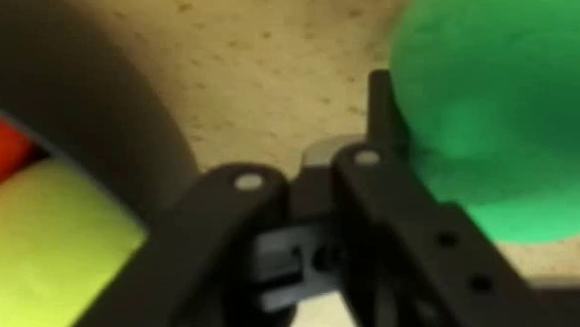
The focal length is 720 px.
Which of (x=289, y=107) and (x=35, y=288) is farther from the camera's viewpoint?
(x=289, y=107)

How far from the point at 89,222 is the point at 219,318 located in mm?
60

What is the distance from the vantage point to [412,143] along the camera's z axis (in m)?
0.140

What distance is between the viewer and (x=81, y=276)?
0.153m

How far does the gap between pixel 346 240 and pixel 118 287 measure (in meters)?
0.036

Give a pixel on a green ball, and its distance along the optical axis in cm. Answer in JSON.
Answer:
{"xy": [532, 35], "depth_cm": 12.3}

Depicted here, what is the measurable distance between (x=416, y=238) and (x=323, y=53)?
0.095 metres

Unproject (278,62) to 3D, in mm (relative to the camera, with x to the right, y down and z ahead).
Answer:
(-3, -25, 182)

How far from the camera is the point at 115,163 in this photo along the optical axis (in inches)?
5.09

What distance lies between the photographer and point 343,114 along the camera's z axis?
190 mm

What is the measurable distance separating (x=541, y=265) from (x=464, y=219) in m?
0.141

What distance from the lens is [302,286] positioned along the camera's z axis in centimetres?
12.4

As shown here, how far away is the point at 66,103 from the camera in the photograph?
0.419 ft

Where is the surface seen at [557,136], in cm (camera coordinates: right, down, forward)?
(4.8, -0.5, 12.4)

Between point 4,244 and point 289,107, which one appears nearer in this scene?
point 4,244

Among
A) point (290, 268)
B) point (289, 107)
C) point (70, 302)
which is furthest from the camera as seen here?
point (289, 107)

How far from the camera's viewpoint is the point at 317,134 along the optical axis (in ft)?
0.641

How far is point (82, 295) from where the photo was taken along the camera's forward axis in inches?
6.01
